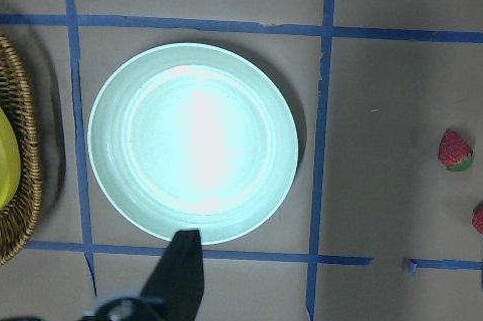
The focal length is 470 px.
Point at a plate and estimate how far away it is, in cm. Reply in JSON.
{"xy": [194, 136], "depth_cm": 45.7}
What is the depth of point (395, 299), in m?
0.508
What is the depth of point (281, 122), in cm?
44.4
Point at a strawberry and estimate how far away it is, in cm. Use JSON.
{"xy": [455, 153], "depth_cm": 43.7}
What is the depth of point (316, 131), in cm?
46.1
